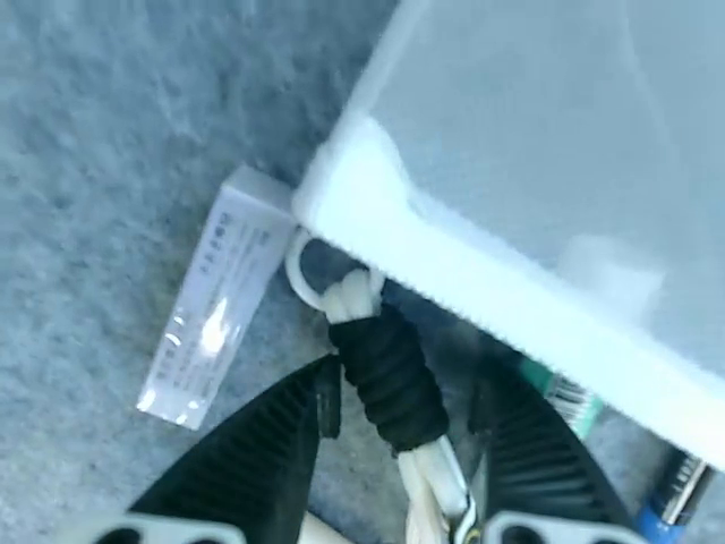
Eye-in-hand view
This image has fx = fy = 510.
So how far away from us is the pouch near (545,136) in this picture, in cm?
10.1 centimetres.
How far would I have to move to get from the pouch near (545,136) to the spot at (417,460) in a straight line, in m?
0.071 metres.
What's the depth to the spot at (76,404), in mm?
137 millimetres.
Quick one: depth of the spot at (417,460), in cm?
10.8 centimetres.
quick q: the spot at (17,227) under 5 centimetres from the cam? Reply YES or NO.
NO.
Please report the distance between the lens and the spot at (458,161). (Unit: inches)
4.1 inches.
